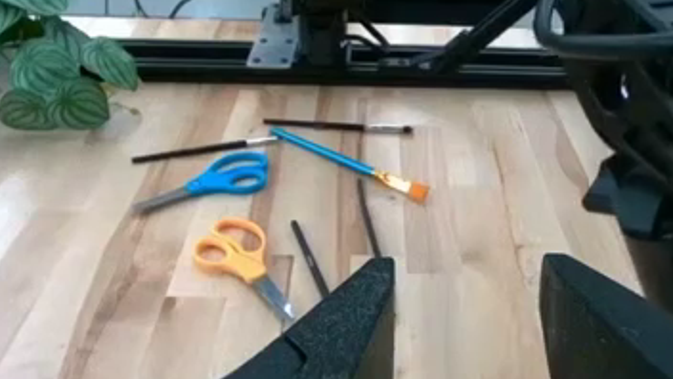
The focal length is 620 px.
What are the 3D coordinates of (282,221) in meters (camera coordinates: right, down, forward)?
(-0.044, 0.026, 0.527)

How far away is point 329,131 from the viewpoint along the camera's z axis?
63.6cm

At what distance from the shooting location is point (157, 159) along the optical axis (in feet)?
1.969

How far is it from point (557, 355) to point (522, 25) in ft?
2.727

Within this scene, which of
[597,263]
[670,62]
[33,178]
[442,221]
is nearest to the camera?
[670,62]

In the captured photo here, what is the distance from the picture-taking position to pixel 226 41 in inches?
31.35

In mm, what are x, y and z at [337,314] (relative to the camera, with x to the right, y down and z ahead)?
(0, 16, 81)

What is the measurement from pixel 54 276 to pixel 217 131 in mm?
218

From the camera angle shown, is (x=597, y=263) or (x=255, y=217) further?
(x=255, y=217)

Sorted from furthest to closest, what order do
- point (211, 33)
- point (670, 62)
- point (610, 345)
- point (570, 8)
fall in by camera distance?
point (211, 33)
point (570, 8)
point (670, 62)
point (610, 345)

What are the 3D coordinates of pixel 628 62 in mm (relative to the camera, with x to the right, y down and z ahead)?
(103, -45, 207)

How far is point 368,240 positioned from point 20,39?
0.387 metres

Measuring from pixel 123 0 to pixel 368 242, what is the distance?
9.497 feet

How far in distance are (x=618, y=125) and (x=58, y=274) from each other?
0.415 metres

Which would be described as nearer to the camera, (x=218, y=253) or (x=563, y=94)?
(x=218, y=253)

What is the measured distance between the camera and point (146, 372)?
41.2cm

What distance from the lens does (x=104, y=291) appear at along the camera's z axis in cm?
46.8

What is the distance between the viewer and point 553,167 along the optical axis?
22.81 inches

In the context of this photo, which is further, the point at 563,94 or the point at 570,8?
the point at 563,94

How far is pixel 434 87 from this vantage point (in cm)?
70.8

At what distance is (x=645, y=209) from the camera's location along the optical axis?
0.746ft

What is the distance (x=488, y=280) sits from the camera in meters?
0.464

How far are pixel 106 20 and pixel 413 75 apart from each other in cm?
43.4
